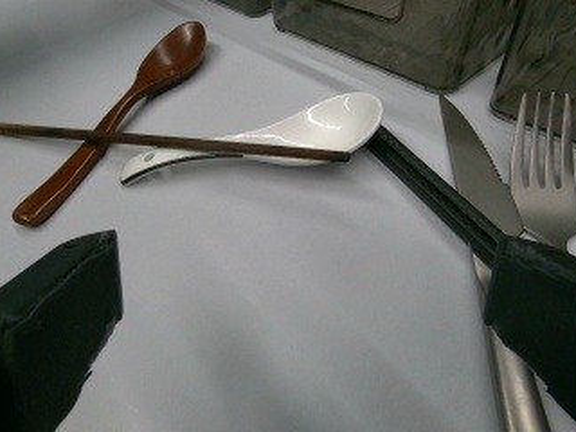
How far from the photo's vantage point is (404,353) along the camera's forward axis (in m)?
0.13

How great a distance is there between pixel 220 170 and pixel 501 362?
14.3 cm

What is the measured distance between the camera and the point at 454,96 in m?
0.22

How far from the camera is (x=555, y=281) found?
0.07 meters

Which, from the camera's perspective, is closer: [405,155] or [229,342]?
[229,342]

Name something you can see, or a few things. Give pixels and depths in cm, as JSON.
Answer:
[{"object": "white ceramic spoon", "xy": [278, 130], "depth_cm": 19.7}, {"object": "knife", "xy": [472, 177], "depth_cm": 17.5}, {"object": "fork", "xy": [544, 170], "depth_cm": 17.2}, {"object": "brown wooden spoon", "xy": [119, 112], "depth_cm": 22.6}, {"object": "black chopstick", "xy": [431, 189], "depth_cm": 17.0}]

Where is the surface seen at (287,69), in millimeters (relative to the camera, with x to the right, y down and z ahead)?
(-1, -96, 255)

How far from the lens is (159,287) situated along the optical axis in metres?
0.16

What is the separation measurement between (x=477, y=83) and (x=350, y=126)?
0.09 metres

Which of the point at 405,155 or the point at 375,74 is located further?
the point at 375,74

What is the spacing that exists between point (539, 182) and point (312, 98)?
123 mm

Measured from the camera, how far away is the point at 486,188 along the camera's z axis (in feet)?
0.56

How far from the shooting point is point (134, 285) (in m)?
0.16

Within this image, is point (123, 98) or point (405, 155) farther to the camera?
point (123, 98)

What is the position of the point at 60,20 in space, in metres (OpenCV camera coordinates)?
(-0.220, -0.189, 0.363)

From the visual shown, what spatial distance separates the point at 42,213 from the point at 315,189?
0.441 ft

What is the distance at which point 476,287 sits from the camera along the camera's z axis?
0.14 metres

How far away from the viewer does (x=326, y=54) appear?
0.852ft
